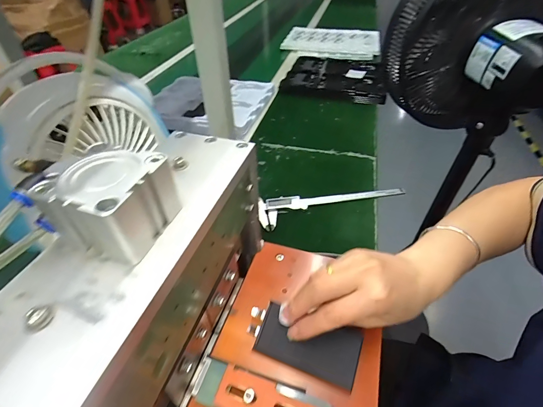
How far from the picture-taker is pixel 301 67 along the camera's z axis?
100.1cm

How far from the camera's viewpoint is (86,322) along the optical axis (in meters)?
0.143

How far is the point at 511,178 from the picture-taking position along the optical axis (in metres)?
2.269

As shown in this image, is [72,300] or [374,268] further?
[374,268]

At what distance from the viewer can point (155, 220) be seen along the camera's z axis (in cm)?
17.6

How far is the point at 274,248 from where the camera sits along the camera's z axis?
1.124 feet

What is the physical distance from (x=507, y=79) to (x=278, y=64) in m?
0.871

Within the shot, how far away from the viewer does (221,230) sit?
0.238 metres

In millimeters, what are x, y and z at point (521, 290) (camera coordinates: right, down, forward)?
(325, 114, 388)

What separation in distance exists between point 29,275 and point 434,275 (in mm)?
303

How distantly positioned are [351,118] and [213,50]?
480 millimetres

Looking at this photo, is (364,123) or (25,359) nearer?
(25,359)

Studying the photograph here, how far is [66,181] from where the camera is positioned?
15.8cm

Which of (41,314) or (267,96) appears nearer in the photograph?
(41,314)

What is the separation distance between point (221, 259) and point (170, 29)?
1.317 m

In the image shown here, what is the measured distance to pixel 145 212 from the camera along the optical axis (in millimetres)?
166

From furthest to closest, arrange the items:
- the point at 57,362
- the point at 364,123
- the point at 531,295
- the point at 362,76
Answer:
the point at 362,76 > the point at 364,123 > the point at 531,295 > the point at 57,362

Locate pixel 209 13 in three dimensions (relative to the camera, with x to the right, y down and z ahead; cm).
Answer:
(-9.3, -28.5, 44.9)

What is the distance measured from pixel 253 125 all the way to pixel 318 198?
0.292 m

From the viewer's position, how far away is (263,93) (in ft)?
2.744

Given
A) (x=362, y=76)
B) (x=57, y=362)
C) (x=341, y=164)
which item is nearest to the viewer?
(x=57, y=362)

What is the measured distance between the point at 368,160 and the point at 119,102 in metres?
0.492

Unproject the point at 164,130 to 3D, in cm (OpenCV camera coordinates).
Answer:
(-17.0, -11.6, 47.4)
